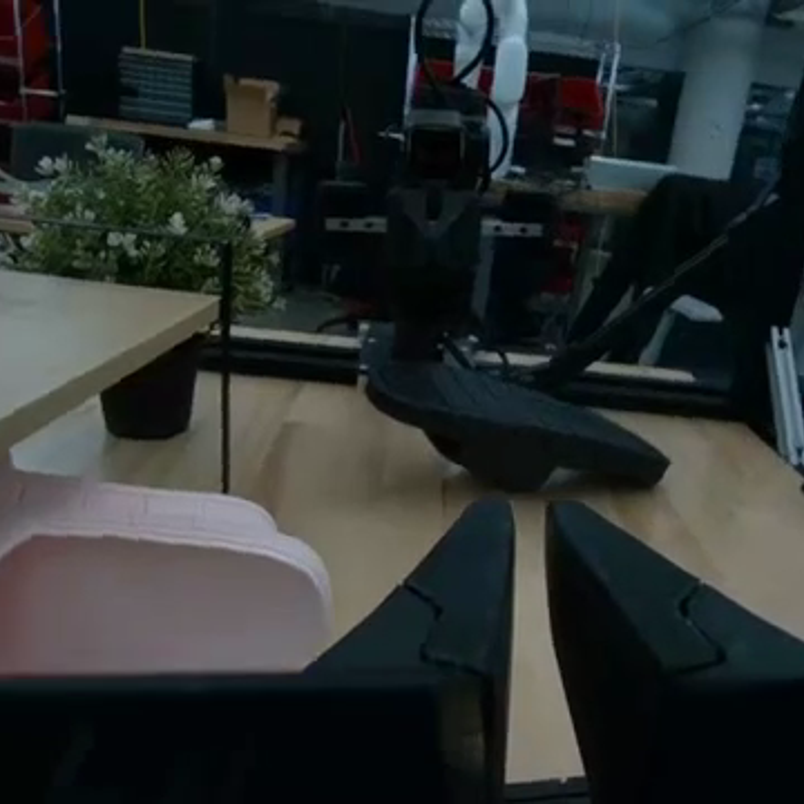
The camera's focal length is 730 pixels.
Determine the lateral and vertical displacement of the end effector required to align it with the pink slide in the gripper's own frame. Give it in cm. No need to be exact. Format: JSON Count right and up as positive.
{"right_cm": -17, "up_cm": -10}
